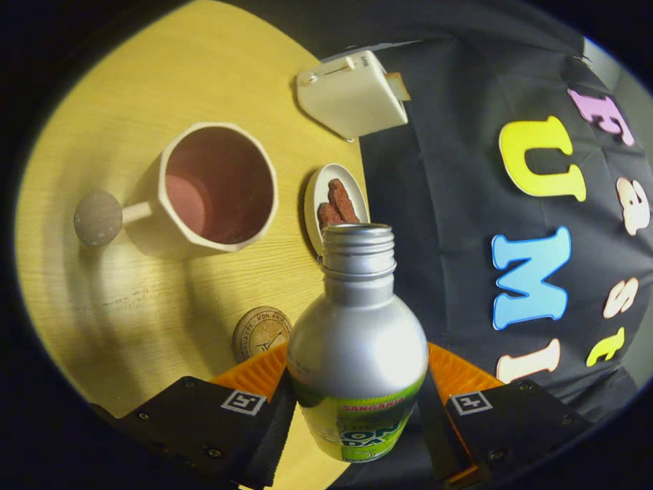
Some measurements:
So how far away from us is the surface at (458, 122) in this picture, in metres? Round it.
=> Looking through the camera, the surface at (458, 122) is about 0.54 m away.
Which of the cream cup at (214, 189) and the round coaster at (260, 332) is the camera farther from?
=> Of the cream cup at (214, 189) and the round coaster at (260, 332), the camera is farther from the round coaster.
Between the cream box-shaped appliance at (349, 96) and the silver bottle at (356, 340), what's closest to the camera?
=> Of the silver bottle at (356, 340) and the cream box-shaped appliance at (349, 96), the one nearer the lens is the silver bottle.
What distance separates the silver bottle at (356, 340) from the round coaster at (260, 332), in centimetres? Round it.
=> From the silver bottle at (356, 340) to the round coaster at (260, 332) it is 17 cm.
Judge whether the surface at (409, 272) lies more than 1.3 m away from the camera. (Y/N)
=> N
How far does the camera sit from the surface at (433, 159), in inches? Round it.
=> The range from the camera to the surface at (433, 159) is 23 in.
